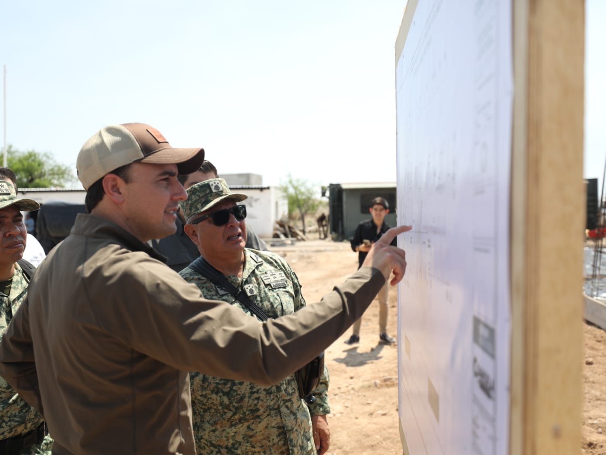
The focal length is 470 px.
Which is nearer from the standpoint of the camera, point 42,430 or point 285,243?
point 42,430

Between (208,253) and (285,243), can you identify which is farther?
(285,243)

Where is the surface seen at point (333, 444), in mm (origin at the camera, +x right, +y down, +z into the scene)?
(271, 1947, 4227)

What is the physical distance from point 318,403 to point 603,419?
2.89 m

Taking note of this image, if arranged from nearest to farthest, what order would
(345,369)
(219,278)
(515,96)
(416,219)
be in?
(515,96)
(416,219)
(219,278)
(345,369)

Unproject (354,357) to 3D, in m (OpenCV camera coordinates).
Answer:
(0.68, 1.72, 6.26)

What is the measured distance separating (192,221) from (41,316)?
1.01m

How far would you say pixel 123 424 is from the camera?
1335mm

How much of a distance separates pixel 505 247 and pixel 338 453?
3.91 metres

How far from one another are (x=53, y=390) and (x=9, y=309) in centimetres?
104

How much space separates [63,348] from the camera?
132cm

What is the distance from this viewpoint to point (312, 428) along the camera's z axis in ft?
7.79

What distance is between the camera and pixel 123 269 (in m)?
1.22

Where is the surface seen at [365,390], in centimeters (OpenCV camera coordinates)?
(70, 181, 525)

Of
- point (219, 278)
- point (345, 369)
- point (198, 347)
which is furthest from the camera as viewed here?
point (345, 369)

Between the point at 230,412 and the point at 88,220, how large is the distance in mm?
1076

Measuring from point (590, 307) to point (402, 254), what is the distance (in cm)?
627

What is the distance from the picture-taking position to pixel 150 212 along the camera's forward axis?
4.79ft

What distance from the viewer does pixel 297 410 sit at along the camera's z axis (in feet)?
6.97

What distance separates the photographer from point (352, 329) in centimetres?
702

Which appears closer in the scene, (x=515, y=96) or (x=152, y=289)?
(x=515, y=96)

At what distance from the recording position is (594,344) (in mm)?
5515

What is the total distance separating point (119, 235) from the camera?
139cm
